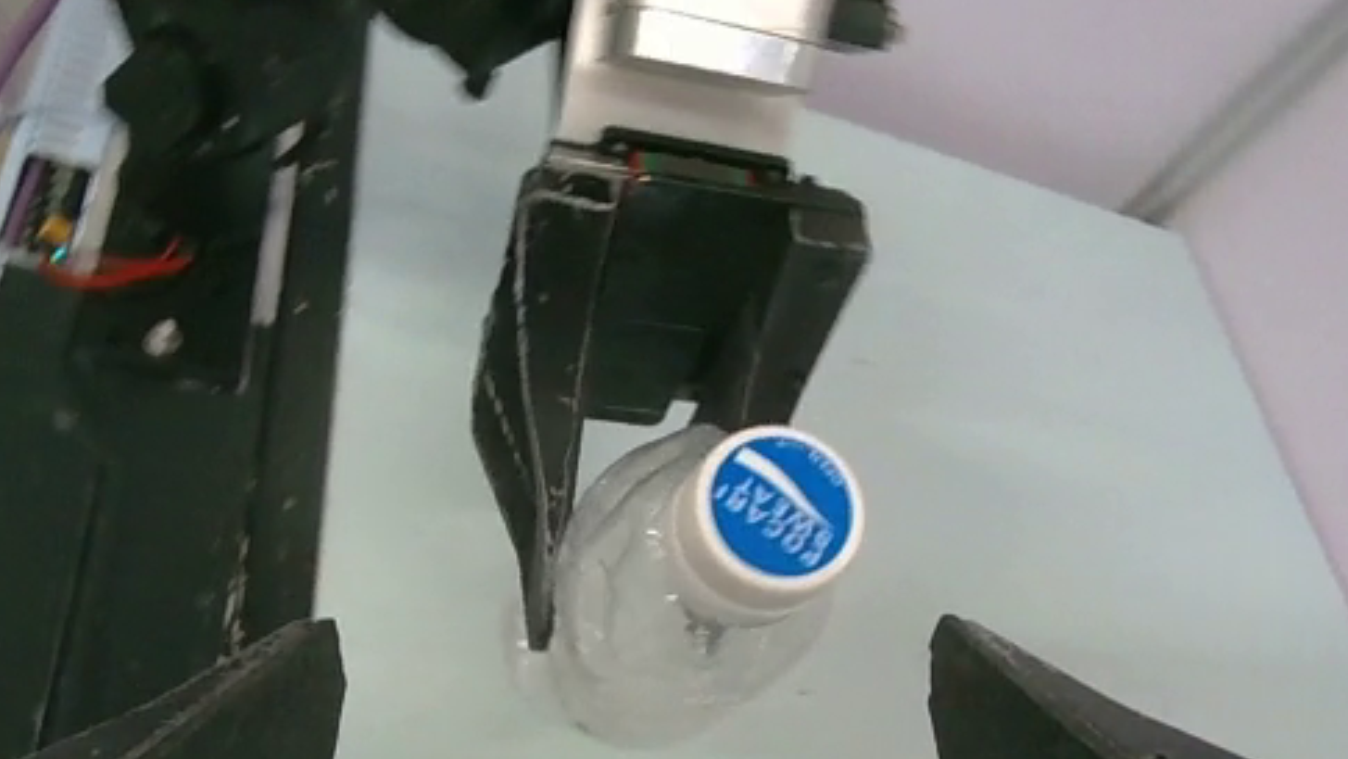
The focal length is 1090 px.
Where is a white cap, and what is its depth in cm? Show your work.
Position in the image: (768, 521)
Edges: (687, 604), (836, 454)
Size in pixels = √((836 - 687)² + (604 - 454)²) = 211 px
True size ≈ 3.6 cm
Distance = focal length · true size / size in pixels = 1090 · 3.6 / 211 = 18.6 cm
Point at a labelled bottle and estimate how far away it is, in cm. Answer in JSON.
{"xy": [704, 551], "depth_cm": 17.8}
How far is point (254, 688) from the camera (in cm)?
11.6
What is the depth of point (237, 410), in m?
0.483
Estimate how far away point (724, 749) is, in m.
0.497
